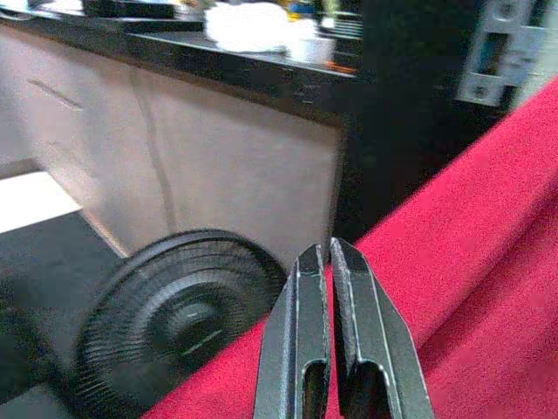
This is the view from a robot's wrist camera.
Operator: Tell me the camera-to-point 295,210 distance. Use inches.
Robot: Approx. 23.4 inches.
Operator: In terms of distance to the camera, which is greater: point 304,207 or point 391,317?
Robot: Point 304,207.
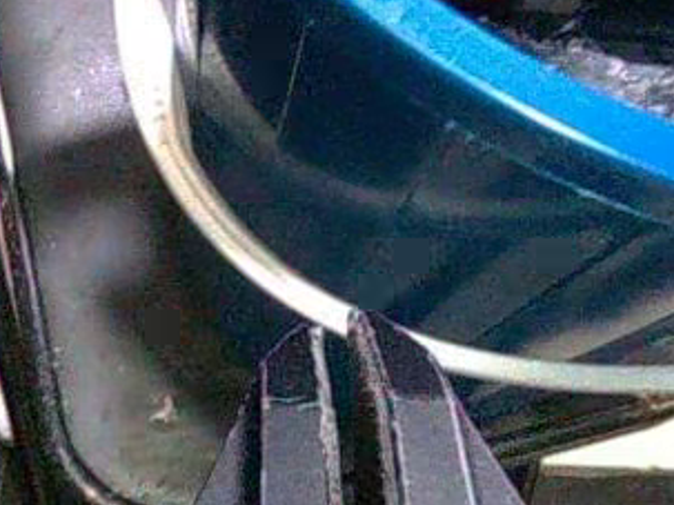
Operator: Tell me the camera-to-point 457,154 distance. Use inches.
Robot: Approx. 8.1 inches.
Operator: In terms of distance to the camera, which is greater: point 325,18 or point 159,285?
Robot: Point 159,285.
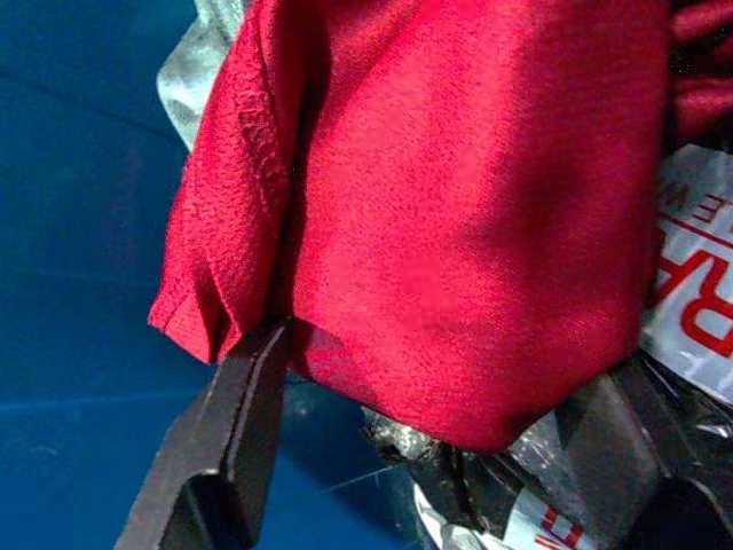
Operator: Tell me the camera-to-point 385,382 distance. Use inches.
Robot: Approx. 3.5 inches.
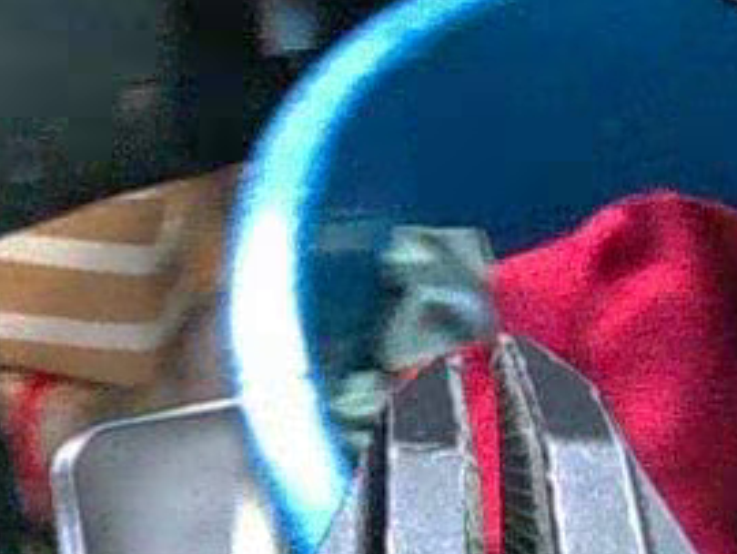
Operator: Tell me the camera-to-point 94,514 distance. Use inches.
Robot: Approx. 23.6 inches.
